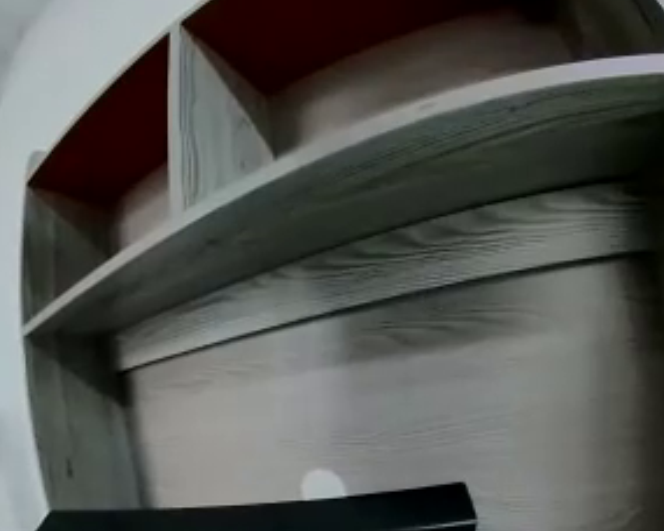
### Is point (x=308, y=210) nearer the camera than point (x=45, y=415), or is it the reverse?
Point (x=308, y=210), it seems.

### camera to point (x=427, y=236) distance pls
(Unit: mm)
Close to 291 millimeters.

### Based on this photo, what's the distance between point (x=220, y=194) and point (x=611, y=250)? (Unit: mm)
roughly 277 millimeters

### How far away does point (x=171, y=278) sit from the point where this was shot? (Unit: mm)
Around 314 millimeters.

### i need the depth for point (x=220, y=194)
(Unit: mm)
228 millimeters or so.

